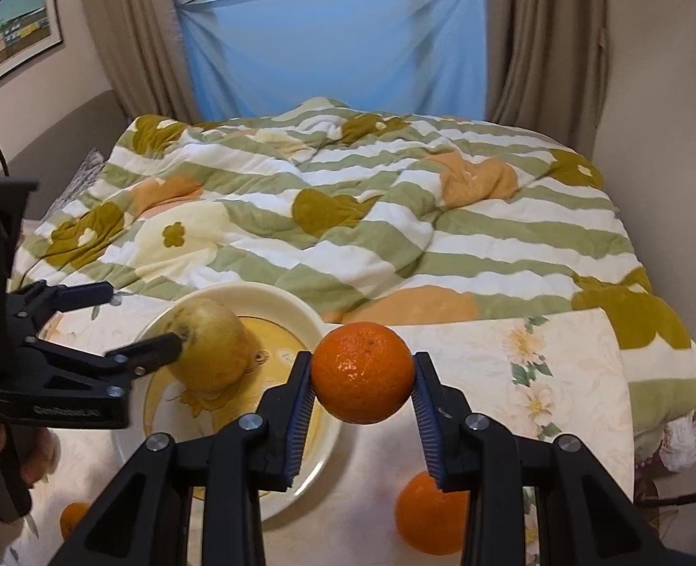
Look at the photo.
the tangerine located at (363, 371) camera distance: 10 cm
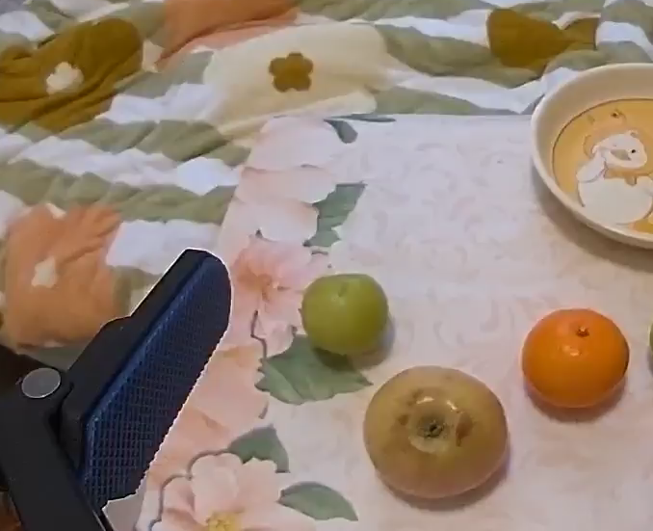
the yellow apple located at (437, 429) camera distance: 28 cm
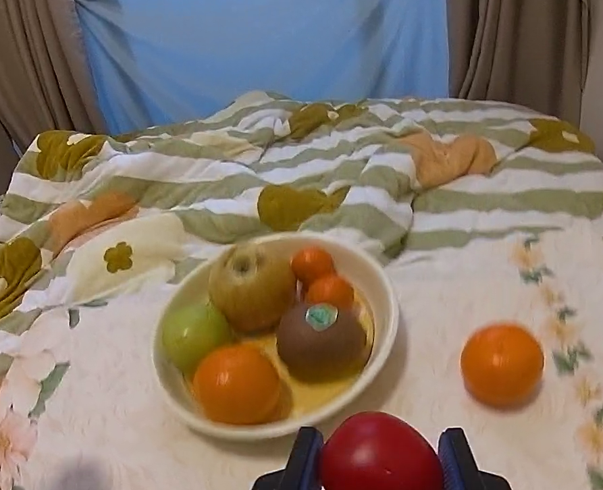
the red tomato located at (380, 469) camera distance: 9 cm
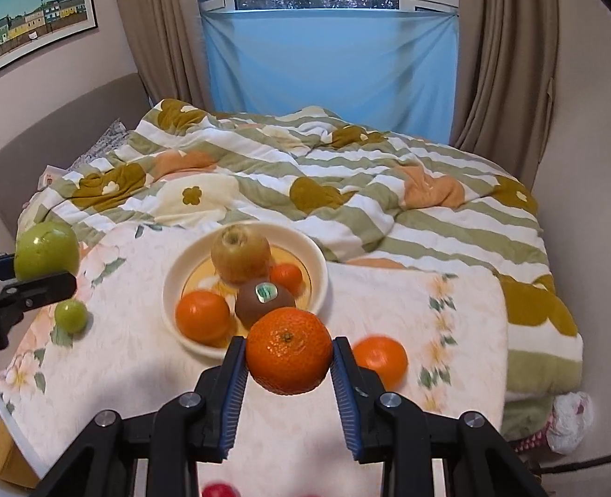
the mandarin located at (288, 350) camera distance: 10 cm
